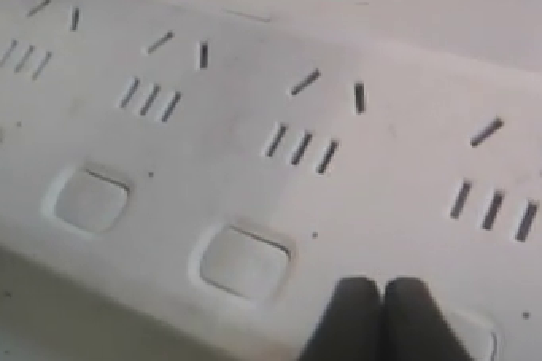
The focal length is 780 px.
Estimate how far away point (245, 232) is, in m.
0.14
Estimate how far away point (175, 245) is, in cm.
14.2
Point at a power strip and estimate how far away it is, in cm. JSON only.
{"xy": [204, 163], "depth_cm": 15.0}
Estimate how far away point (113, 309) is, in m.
0.18
